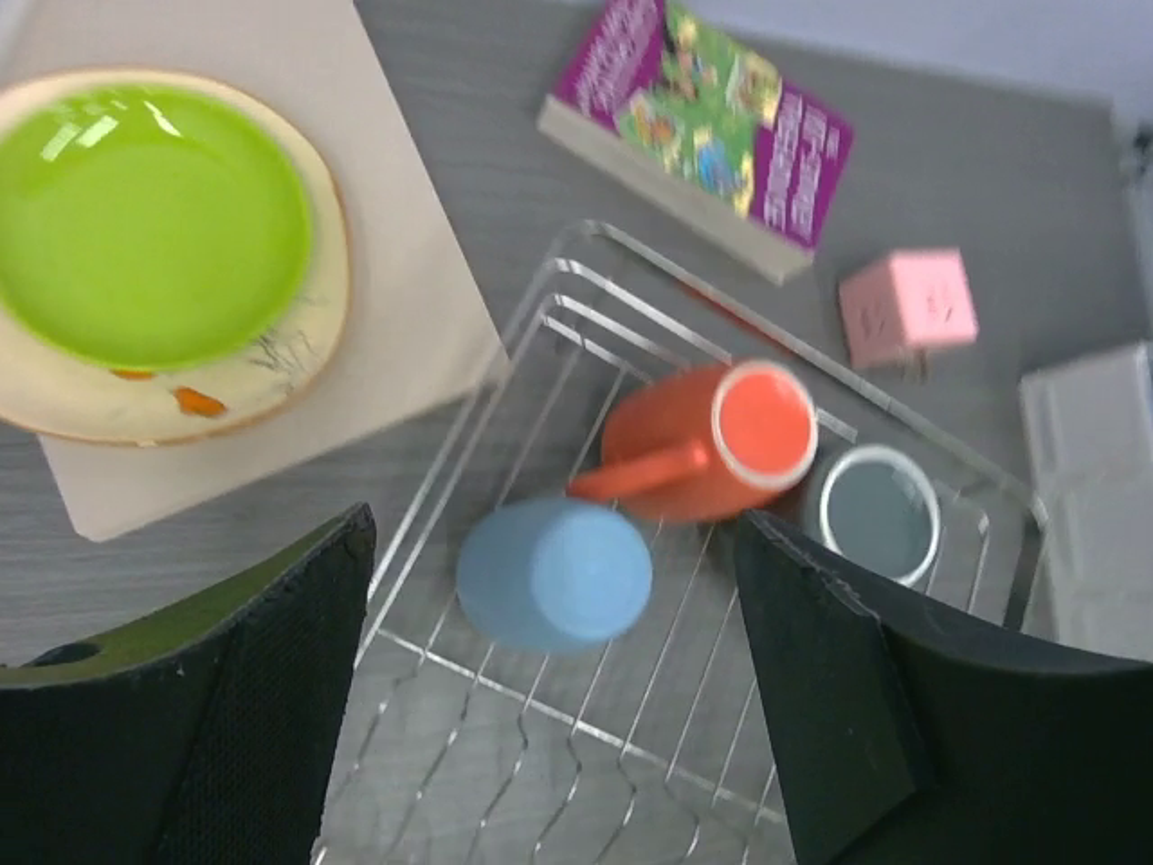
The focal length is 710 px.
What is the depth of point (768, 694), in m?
0.13
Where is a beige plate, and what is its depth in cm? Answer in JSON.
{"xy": [54, 395], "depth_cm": 33.6}
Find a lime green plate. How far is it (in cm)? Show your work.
Location: (157, 217)
Opposite edges: (156, 85), (156, 368)
Size in the image = 368 - 85 = 283 px
Physical size: about 14.8 cm
Depth = focal length * physical size / size in the image = 710 * 14.8 / 283 = 37.1 cm
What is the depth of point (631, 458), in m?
0.36
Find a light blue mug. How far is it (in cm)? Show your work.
Location: (553, 572)
Opposite edges: (553, 498), (553, 651)
Size in the image = 651 - 498 = 153 px
Physical size: about 6.2 cm
Depth = focal length * physical size / size in the image = 710 * 6.2 / 153 = 28.8 cm
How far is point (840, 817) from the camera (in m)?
0.10
